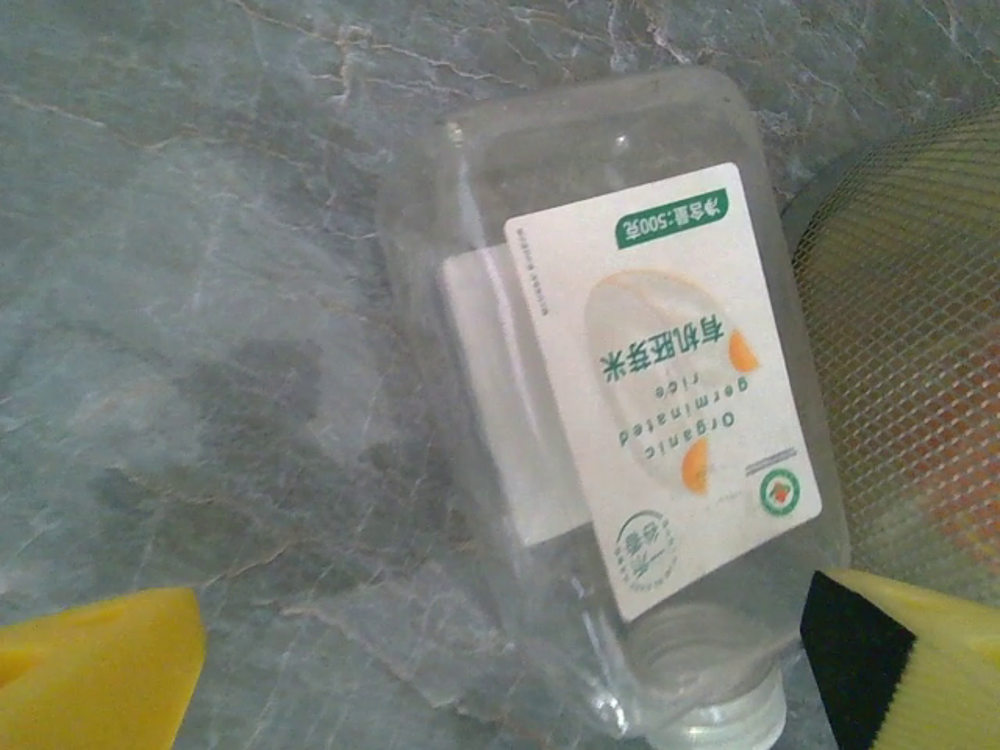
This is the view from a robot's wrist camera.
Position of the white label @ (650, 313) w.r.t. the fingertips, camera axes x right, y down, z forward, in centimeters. (3.3, -4.8, 3.8)
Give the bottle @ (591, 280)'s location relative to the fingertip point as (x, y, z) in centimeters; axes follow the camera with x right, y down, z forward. (1.9, -5.4, 3.3)
